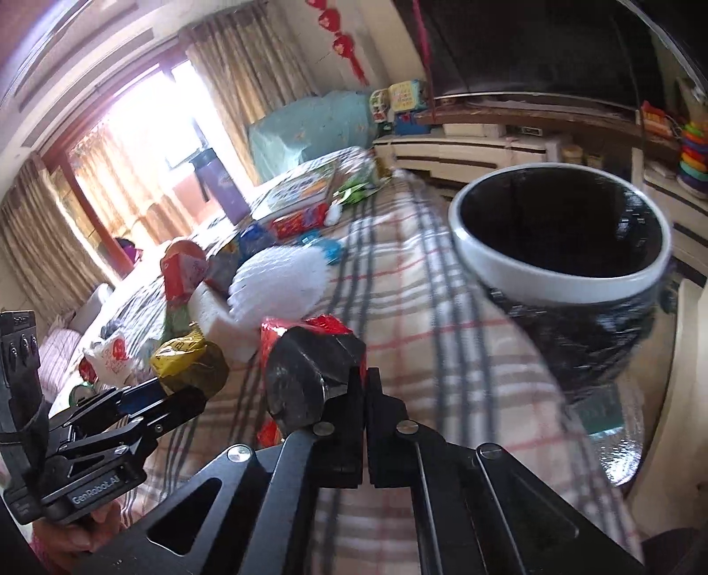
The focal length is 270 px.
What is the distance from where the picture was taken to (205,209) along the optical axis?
126.70 inches

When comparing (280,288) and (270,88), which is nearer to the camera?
(280,288)

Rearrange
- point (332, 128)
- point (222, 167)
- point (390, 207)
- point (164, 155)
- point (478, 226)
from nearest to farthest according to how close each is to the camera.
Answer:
point (478, 226) < point (390, 207) < point (222, 167) < point (332, 128) < point (164, 155)

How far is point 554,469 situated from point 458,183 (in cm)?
143.2

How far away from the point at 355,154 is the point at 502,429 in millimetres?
628

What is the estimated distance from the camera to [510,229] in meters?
0.269

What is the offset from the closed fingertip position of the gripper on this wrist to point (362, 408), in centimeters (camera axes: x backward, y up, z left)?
(3.9, 0.0, 0.0)

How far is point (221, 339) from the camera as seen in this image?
0.182 meters

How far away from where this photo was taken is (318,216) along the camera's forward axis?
33.7 cm

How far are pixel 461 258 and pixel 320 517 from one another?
0.641 ft

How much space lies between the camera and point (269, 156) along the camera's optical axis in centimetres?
186.7

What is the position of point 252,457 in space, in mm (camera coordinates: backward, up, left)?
(-63, -43, 30)

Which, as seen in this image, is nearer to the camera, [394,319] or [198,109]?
[394,319]

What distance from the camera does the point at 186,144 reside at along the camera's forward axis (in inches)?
101.51

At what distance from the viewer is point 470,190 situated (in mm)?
233

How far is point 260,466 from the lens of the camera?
0.065 metres

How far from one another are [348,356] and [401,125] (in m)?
1.693

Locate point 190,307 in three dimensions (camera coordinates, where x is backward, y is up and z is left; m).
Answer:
(-0.219, -0.004, 0.157)

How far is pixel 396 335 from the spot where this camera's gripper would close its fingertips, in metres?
0.054

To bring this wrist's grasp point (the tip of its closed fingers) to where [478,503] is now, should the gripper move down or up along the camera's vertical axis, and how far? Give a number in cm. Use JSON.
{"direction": "down", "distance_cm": 1.7}

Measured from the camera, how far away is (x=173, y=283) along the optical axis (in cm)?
24.4

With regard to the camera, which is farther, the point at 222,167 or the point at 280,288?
the point at 222,167

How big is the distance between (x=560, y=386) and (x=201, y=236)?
0.789 meters

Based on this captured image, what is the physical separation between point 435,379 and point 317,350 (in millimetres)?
75

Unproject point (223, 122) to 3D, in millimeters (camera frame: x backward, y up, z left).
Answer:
(-1783, 1599, 1204)

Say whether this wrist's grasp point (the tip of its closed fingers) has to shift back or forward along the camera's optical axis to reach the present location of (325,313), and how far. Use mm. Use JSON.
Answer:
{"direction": "forward", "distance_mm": 82}

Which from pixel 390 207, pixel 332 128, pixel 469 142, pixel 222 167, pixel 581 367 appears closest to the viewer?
pixel 581 367
